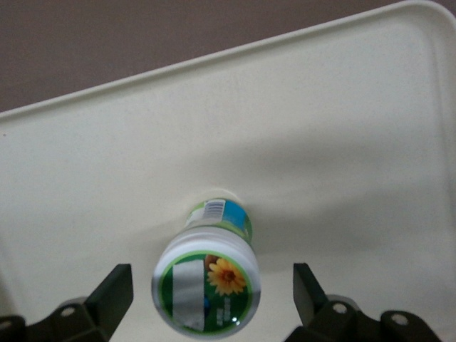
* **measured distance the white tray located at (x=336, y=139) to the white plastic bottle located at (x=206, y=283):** 13.7 cm.
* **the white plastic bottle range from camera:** 13.1 cm.
